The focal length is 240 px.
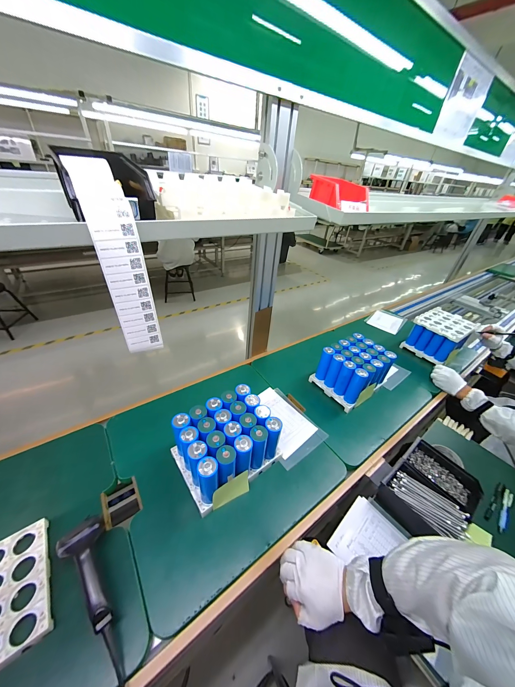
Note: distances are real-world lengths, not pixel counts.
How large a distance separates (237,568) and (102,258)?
588 mm

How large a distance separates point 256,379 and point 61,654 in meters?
0.676

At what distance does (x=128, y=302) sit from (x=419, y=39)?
1983 mm

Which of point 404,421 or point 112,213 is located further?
point 404,421

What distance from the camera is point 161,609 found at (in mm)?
402

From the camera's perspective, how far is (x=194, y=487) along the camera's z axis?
0.538m

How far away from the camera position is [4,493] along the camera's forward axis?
0.514 metres

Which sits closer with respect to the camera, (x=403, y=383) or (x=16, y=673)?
(x=16, y=673)

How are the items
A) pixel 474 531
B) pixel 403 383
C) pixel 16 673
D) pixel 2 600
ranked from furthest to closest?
pixel 403 383
pixel 474 531
pixel 2 600
pixel 16 673

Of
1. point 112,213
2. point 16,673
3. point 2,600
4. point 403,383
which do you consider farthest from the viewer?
point 403,383

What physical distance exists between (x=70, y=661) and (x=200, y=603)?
193 millimetres

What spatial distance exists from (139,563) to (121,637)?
8.7cm

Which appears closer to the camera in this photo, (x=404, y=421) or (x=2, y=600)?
(x=2, y=600)

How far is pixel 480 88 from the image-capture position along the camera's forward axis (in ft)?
2.973

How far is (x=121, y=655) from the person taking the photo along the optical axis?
0.366 metres

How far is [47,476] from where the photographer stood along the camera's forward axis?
21.57 inches

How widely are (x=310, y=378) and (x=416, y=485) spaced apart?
1.374ft

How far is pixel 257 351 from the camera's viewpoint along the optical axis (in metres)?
0.962

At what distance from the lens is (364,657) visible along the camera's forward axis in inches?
20.42

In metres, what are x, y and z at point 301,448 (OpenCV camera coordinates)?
(0.122, 0.293, 0.661)

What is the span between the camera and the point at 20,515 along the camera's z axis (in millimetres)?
483

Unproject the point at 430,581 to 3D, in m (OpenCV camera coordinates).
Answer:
(0.229, 0.316, 0.313)

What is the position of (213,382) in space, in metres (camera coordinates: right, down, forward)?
(-0.156, 0.140, 0.836)
